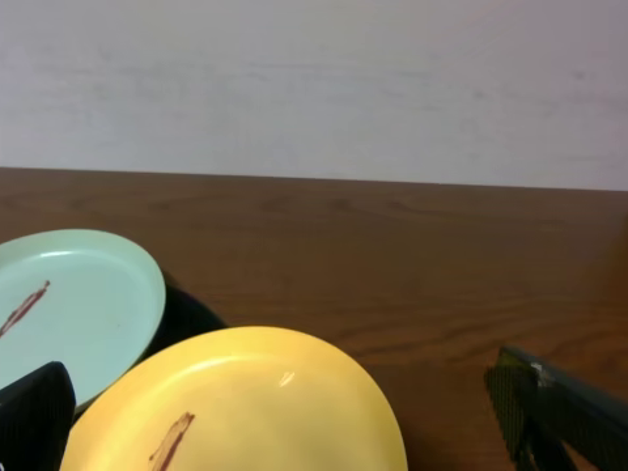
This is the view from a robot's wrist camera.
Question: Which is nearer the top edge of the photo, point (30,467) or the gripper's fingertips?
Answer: The gripper's fingertips are nearer the top of the photo than point (30,467).

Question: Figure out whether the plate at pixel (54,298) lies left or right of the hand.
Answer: Confirmed: left.

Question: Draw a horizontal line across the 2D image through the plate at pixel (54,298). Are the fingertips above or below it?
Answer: The fingertips appear below the plate at pixel (54,298) in the 2D image.

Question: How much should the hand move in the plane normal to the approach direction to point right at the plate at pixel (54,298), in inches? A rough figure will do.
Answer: You'd move 7 in to the left and 5 in down.

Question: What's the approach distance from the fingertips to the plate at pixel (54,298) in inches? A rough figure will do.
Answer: 9 in ahead.

